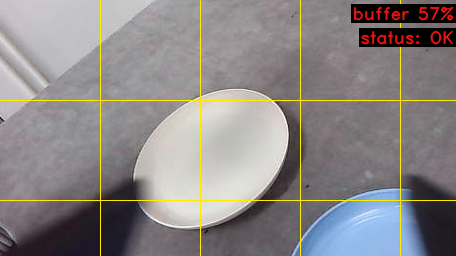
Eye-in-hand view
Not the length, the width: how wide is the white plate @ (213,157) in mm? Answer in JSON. {"estimate_mm": 200}
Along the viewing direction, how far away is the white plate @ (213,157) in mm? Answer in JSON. {"estimate_mm": 549}
